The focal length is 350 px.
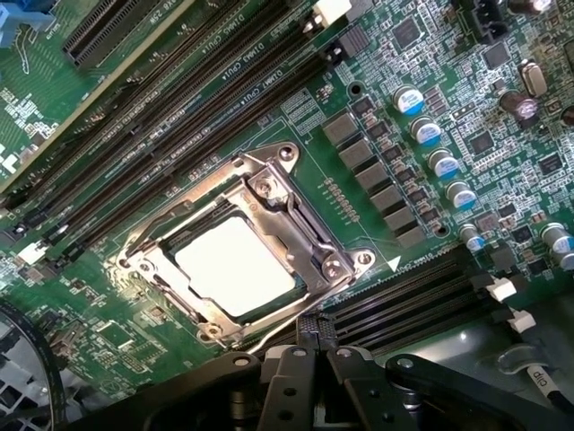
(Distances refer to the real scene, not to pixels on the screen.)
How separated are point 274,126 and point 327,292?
0.244 feet

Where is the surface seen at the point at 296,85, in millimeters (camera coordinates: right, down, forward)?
(3, -44, 116)

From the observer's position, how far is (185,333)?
185mm

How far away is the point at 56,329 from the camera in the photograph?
7.52 inches

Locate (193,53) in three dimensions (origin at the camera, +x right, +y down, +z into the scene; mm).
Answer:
(-31, -55, 116)

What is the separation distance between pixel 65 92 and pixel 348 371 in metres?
0.135

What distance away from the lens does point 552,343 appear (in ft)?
0.473

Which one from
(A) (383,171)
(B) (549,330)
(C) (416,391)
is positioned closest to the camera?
(C) (416,391)

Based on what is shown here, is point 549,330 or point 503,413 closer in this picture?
point 503,413

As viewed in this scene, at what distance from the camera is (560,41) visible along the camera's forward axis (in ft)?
0.346

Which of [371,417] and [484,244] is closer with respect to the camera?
[371,417]

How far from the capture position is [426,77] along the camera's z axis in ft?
0.372

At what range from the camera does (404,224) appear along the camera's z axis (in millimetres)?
135

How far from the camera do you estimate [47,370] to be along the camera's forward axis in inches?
6.67

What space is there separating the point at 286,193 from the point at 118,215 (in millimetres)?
74

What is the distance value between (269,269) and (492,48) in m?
0.110

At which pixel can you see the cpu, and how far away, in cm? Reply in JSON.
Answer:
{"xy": [234, 267], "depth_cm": 15.0}

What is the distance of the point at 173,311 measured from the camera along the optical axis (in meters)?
0.178
